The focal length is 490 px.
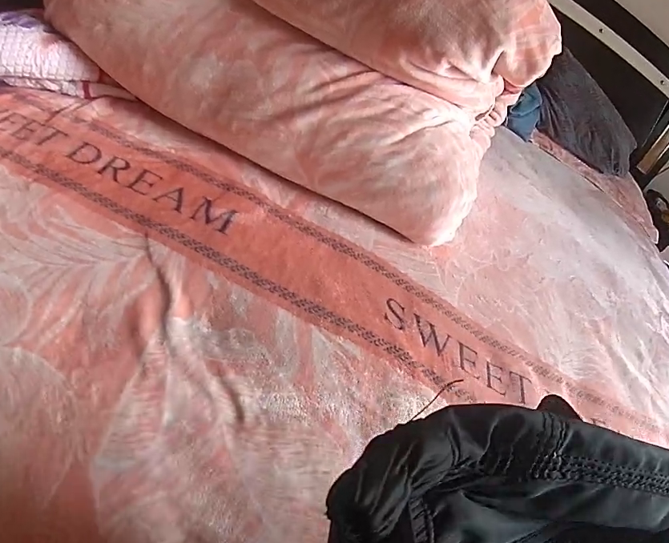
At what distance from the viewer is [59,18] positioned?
522 mm

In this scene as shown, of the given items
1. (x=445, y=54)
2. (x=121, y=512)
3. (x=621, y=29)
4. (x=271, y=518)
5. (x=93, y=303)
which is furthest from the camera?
(x=621, y=29)

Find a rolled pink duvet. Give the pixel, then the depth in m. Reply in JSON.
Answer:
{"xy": [337, 42], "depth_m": 0.525}

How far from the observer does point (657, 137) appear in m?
1.588

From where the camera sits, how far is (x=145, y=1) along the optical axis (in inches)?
19.97

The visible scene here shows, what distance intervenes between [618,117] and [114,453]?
180.3cm

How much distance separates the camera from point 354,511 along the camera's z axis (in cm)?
10.1

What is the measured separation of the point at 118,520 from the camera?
24.2cm

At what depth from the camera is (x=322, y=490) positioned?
31.3 centimetres

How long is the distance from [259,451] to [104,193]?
29.8 cm

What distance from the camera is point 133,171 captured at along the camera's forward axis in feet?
1.593

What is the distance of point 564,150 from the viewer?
1.368 m

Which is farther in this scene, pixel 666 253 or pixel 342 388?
pixel 666 253

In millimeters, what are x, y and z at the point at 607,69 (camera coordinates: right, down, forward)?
(950, -798, 1491)

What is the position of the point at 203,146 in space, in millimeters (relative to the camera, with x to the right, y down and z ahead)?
(-157, -157, 570)

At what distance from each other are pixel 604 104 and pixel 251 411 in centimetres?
165.5

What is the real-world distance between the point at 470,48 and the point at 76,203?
0.426 metres

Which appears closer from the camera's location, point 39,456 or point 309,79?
point 39,456
